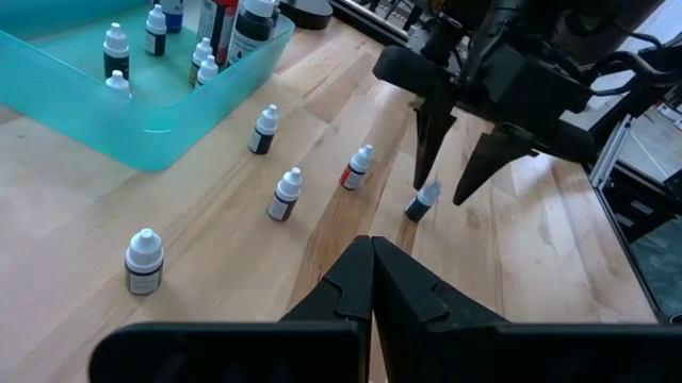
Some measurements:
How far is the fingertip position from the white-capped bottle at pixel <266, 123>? approximately 226 millimeters
